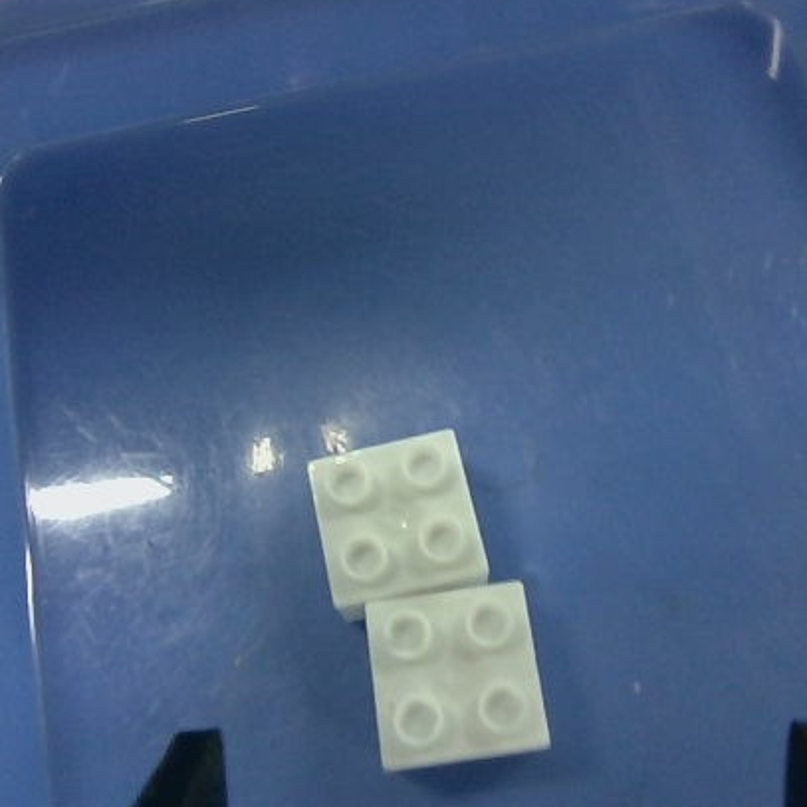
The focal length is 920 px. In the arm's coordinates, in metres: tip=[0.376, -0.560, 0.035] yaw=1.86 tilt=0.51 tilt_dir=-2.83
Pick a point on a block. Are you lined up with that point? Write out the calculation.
Block: pixel (457, 685)
Spot straight below the gripper: (496, 753)
Gap right in the image ~ -0.008 m
Gap up in the image ~ 0.013 m
Image right, in the arm's axes = (cos(yaw), sin(yaw)) = (cos(1.86), sin(1.86)) = (-0.285, 0.958)
Image up, in the arm's axes = (-sin(yaw), cos(yaw)) = (-0.958, -0.285)
Move = gap right * image right + gap up * image up = -0.008 * (-0.285, 0.958) + 0.013 * (-0.958, -0.285) = (-0.010, -0.011) m
Target = tip + move = (0.376, -0.560) + (-0.010, -0.011) = (0.366, -0.571) m
Length of the move = sqrt((-0.010)**2 + (-0.011)**2) = 0.015 m
Lined up (within 0.02 m)? 0.015 < 0.02, so yes
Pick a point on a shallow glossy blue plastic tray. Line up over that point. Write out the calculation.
Shallow glossy blue plastic tray: pixel (691, 223)
Spot straight below the gripper: (496, 753)
Gap right in the image ~ 0.054 m
Gap up in the image ~ 0.127 m
Image right, in the arm's axes = (cos(yaw), sin(yaw)) = (cos(1.86), sin(1.86)) = (-0.285, 0.958)
Image up, in the arm's axes = (-sin(yaw), cos(yaw)) = (-0.958, -0.285)
Move = gap right * image right + gap up * image up = 0.054 * (-0.285, 0.958) + 0.127 * (-0.958, -0.285) = (-0.137, 0.016) m
Target = tip + move = (0.376, -0.560) + (-0.137, 0.016) = (0.239, -0.544) m
Length of the move = sqrt((-0.137)**2 + 0.016**2) = 0.138 m
Lined up to begin with (within 0.02 m)? 0.138 >= 0.02, so no
